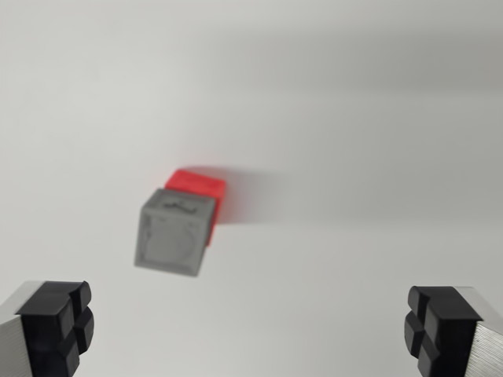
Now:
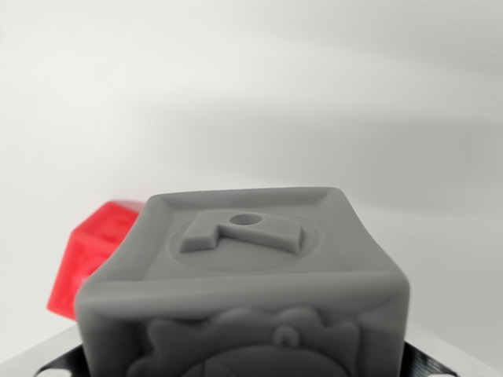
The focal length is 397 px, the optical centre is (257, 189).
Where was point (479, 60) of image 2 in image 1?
[396, 42]
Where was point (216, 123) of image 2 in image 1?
[237, 109]
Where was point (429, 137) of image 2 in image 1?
[373, 96]
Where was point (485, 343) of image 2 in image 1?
[438, 229]
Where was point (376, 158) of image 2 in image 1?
[342, 115]
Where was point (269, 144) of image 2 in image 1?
[272, 117]
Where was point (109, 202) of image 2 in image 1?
[180, 169]
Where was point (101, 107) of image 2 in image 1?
[166, 111]
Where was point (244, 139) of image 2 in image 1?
[255, 116]
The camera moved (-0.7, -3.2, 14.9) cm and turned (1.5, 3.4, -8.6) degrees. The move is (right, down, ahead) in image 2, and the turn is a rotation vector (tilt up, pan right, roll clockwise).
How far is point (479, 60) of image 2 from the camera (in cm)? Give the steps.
Same point in image 1: (396, 42)
Lens distortion: small
Corrected for the turn = (396, 42) rotated by (-1.5, -3.4, 8.6) degrees = (388, 76)
Disparity in x = 388 − 479 = -91 px
Pixels from centre = 388 − 257 = 131 px
Depth = (focal length × move right − pixels from centre × move ahead) ÷ disparity = (397 × (-0.7) − 131 × 14.9) ÷ (-91) = (-277.9 − 1951.9) ÷ (-91) = -2229.8 ÷ (-91) = 24.5 cm
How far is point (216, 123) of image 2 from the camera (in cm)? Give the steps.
Same point in image 1: (237, 109)
Lens distortion: small
Corrected for the turn = (237, 109) rotated by (-1.5, -3.4, 8.6) degrees = (225, 116)
Disparity in x = 225 − 216 = 9 px, too small to triangulate
Estimated depth ≈ 25.2 cm
